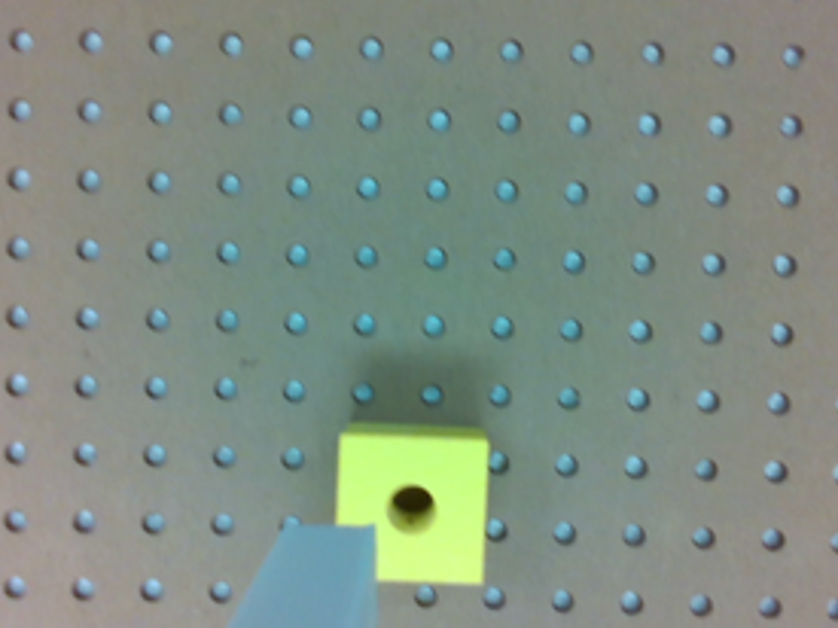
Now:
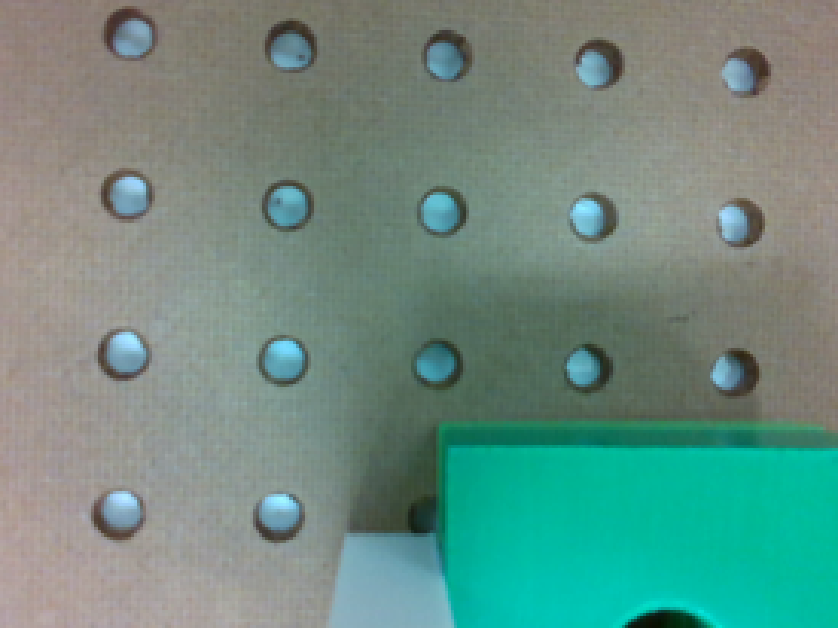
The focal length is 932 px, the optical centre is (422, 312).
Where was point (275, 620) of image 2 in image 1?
out of view
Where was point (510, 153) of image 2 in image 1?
out of view
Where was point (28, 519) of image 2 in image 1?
out of view
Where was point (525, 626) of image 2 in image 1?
out of view
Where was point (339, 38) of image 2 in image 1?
out of view
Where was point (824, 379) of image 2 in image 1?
out of view
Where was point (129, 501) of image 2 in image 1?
out of view
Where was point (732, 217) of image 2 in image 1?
out of view
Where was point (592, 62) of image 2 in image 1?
out of view
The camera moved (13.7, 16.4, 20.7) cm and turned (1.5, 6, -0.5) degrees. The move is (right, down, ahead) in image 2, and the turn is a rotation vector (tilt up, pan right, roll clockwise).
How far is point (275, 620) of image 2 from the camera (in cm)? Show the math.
Match in image 1: out of view, so can't triangulate
Depth by eye ≈ 15.3 cm
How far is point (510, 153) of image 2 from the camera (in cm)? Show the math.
Match in image 1: out of view, so can't triangulate
Depth by eye ≈ 15.5 cm
